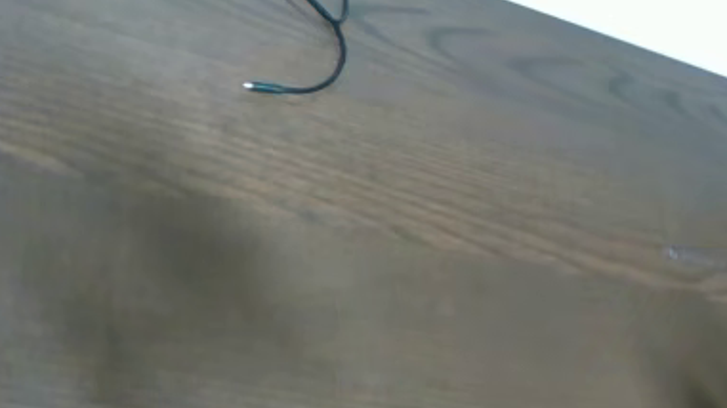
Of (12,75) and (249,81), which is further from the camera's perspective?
(249,81)

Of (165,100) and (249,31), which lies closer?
(165,100)

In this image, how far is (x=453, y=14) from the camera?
692 mm

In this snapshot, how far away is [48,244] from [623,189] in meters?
0.55

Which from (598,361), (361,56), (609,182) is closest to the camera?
(598,361)

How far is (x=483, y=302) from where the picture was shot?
0.52 meters

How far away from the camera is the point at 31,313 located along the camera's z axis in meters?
0.38

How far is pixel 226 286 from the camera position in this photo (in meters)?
0.43

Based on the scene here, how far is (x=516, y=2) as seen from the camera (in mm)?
751

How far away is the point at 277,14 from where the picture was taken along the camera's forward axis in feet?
1.93

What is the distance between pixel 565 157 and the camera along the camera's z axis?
649 millimetres

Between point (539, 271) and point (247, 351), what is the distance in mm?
277

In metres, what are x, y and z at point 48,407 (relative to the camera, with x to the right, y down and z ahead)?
(-0.187, 0.120, 0.353)

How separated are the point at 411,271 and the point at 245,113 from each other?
18.9 centimetres

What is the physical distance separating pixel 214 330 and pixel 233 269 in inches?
1.90

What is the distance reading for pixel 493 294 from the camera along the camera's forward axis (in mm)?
525

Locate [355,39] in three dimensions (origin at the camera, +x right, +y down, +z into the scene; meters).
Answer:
(-0.008, -0.160, 0.612)

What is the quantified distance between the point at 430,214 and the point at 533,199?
121mm

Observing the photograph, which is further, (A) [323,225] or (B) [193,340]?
(A) [323,225]

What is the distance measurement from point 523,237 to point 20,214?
0.41 m

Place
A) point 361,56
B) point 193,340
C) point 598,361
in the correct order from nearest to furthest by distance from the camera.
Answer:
point 193,340 < point 598,361 < point 361,56

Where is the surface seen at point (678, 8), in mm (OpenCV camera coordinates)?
(374, -232, 763)

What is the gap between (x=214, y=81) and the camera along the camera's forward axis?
0.52 m
